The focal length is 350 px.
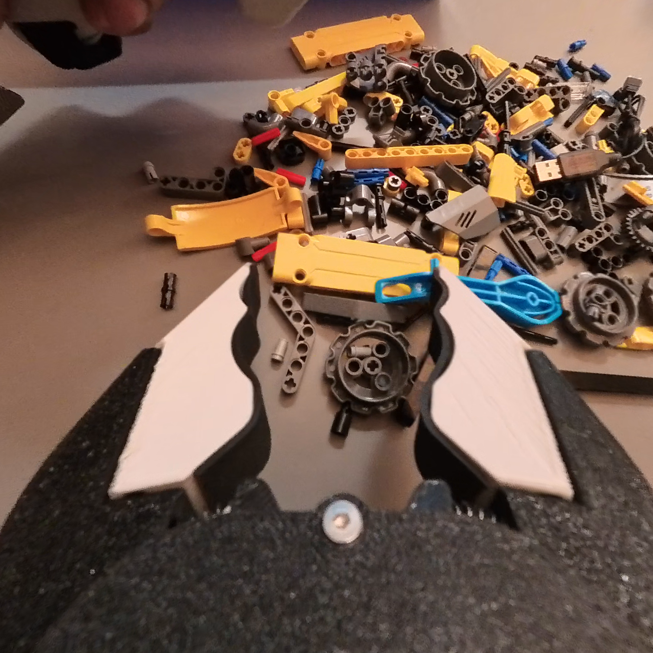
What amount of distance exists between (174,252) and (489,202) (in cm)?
16.2

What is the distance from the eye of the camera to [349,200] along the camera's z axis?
175 mm

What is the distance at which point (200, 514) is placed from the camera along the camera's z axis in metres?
0.07

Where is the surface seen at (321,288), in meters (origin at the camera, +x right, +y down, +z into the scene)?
(-0.001, -0.018, 0.158)

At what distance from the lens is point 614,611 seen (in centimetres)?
4.4

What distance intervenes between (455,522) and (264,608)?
0.03 m

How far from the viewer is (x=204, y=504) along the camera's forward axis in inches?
2.69

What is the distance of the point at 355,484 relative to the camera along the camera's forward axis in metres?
0.15

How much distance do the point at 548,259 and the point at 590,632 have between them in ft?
0.59

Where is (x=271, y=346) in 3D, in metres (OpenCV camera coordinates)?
(-0.024, 0.008, 0.162)

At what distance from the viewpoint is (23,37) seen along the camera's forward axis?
0.468ft

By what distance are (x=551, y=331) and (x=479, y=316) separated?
0.10 meters

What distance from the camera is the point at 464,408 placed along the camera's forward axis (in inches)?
2.91

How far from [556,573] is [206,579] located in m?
0.05

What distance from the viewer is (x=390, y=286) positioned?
0.15 meters

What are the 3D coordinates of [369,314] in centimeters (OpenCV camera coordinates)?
(2.0, -0.6, 15.6)

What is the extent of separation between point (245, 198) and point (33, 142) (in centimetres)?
11.0

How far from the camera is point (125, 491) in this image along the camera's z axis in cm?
6.5
